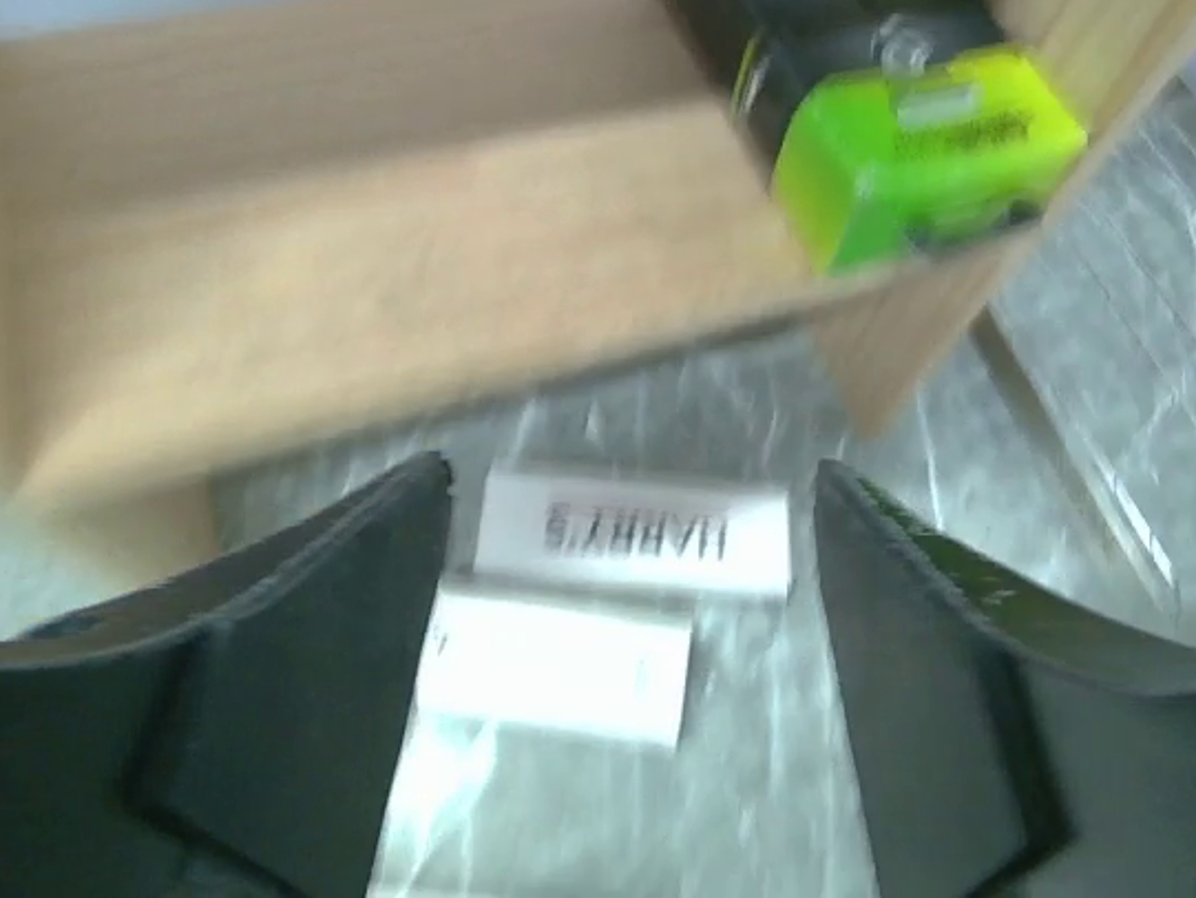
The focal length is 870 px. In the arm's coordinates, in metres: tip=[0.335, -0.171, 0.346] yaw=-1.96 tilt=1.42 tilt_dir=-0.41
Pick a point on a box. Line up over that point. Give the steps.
Box: pixel (911, 133)
Spot straight below the gripper: (552, 743)
Gap right in the image ~ 0.099 m
Gap up in the image ~ 0.166 m
Image right, in the arm's axes = (cos(yaw), sin(yaw)) = (cos(-1.96), sin(-1.96)) = (-0.379, -0.925)
Image up, in the arm's axes = (-sin(yaw), cos(yaw)) = (0.925, -0.379)
Move = gap right * image right + gap up * image up = 0.099 * (-0.379, -0.925) + 0.166 * (0.925, -0.379) = (0.116, -0.154) m
Goal = tip + move = (0.335, -0.171) + (0.116, -0.154) = (0.451, -0.325) m
Distance to move = sqrt(0.116**2 + (-0.154)**2) = 0.193 m
Lined up to begin with (within 0.02 m)? 0.193 >= 0.02, so no
